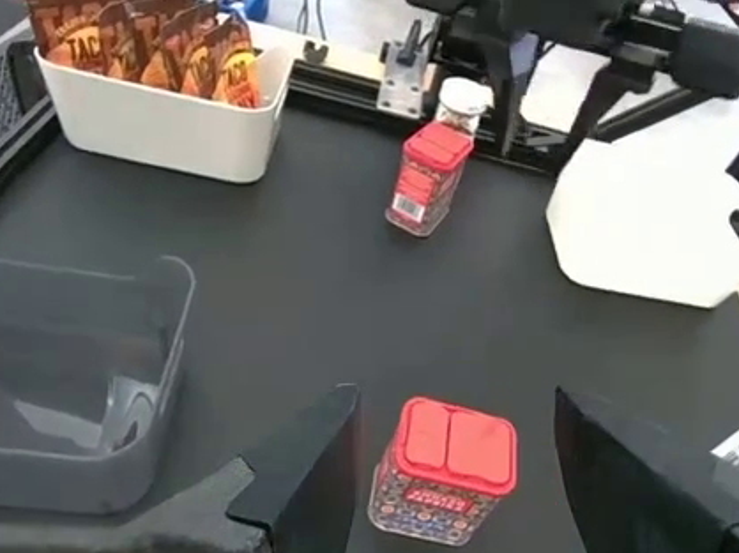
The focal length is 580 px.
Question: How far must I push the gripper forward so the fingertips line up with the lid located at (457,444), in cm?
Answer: roughly 17.0 cm

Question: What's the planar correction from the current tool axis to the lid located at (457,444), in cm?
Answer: 1.8 cm right, 11.2 cm down

